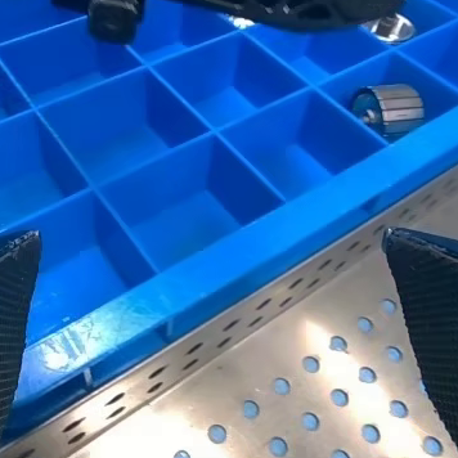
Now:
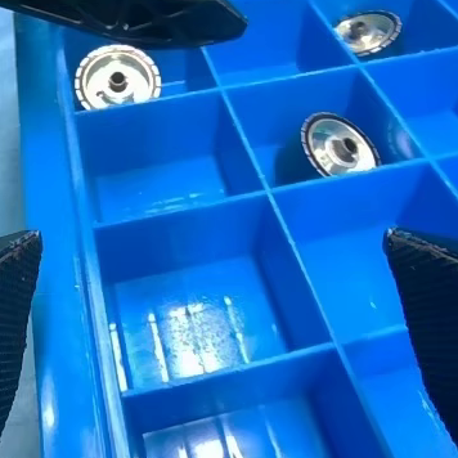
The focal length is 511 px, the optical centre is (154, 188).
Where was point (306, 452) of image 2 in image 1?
[112, 280]
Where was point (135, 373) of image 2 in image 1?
out of view
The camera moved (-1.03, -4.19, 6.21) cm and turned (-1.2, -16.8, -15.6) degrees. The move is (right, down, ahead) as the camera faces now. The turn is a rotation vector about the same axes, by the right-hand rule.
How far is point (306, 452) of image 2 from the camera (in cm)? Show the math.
Match in image 1: (112, 280)
Lens distortion: small
Corrected for the turn = (112, 280) rotated by (1.2, 16.8, 15.6) degrees = (239, 276)
Shift in y = 276 − 452 = -176 px
Pixels from centre = 276 − 188 = 88 px
Depth = (focal length × move down − pixels from centre × move ahead) ÷ shift = (511 × (-4.19) − 88 × 6.21) ÷ (-176) = (-2141.09 − 546.48) ÷ (-176) = -2687.57 ÷ (-176) = 15.3 cm
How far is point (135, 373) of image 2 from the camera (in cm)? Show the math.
Match in image 1: out of view, so can't triangulate
Depth ≈ 16.9 cm
